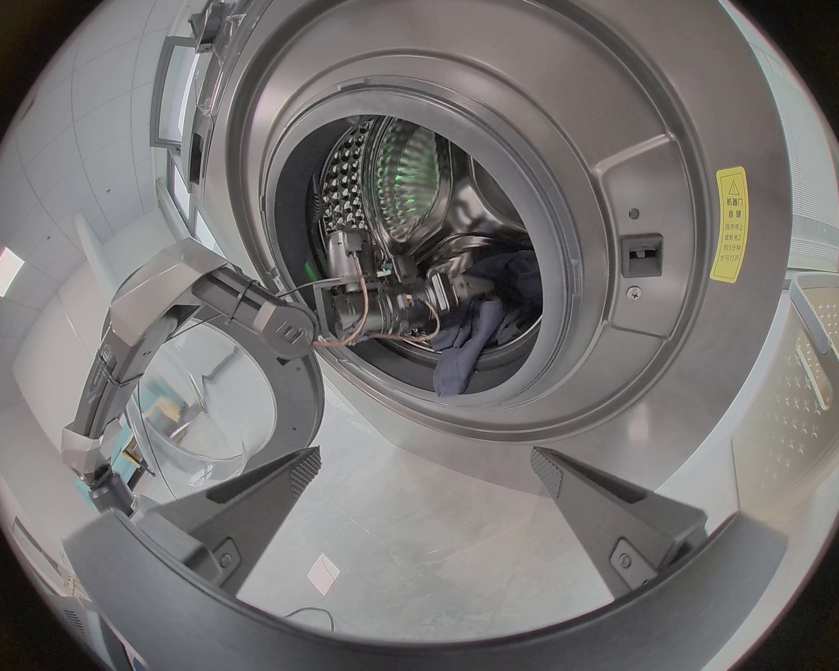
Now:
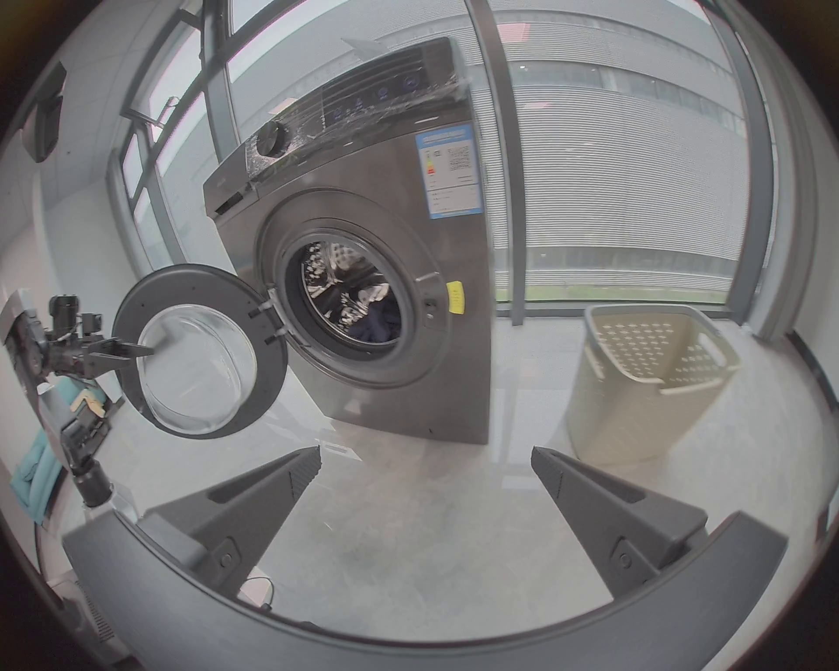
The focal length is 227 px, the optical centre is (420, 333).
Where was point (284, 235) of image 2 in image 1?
[259, 167]
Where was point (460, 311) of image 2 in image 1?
[734, 274]
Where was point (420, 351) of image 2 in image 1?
[578, 384]
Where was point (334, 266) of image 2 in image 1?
[389, 238]
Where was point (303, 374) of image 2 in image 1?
[354, 396]
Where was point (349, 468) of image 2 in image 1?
[421, 523]
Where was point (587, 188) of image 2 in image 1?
out of view
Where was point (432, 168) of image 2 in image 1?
out of view
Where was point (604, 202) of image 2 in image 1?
out of view
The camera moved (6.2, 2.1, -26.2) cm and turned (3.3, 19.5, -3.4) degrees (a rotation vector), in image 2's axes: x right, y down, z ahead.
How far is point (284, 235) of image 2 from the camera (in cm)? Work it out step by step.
Match in image 1: (259, 167)
Lens distortion: too large to triangulate
Estimated depth ≈ 37.3 cm
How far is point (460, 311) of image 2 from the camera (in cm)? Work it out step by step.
Match in image 1: (734, 274)
Lens distortion: too large to triangulate
Estimated depth ≈ 35.5 cm
